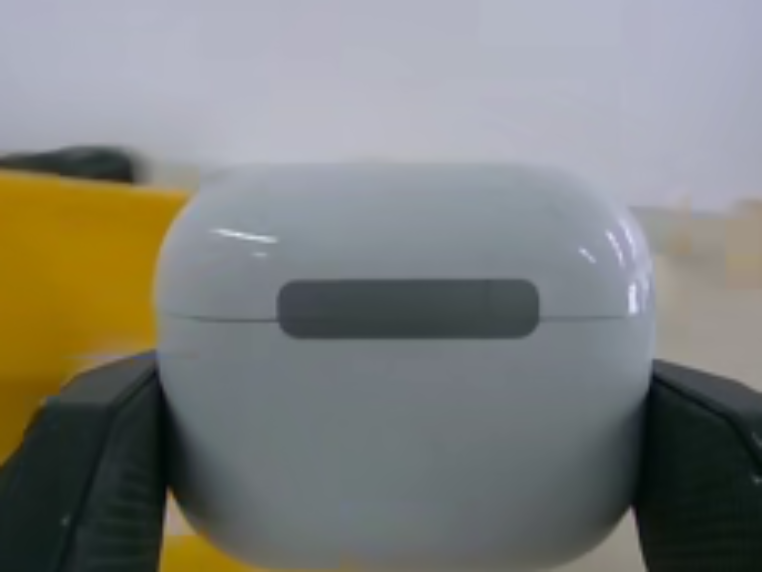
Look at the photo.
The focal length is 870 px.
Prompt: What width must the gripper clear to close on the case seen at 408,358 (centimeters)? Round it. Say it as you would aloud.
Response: Five centimetres.

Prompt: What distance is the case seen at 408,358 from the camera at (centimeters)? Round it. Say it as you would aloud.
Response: Nine centimetres.

